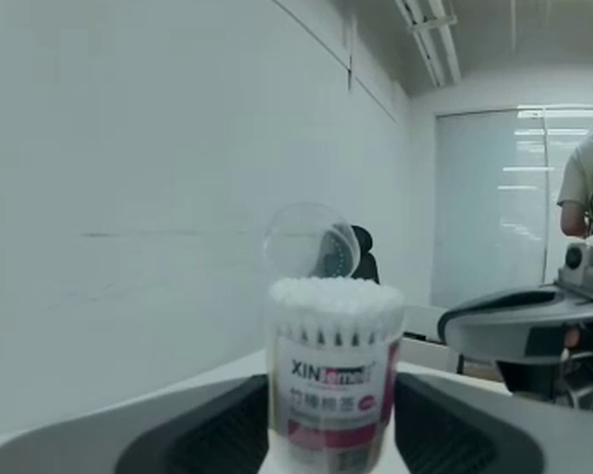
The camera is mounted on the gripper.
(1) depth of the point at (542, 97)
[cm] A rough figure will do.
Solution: 175 cm
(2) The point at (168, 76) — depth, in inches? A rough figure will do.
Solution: 28 in
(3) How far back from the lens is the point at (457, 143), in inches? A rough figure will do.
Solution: 91 in
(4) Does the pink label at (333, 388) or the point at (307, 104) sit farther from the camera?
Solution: the point at (307, 104)
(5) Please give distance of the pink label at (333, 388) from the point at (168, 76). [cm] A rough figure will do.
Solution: 93 cm
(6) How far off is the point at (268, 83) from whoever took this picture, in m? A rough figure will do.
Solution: 1.03 m
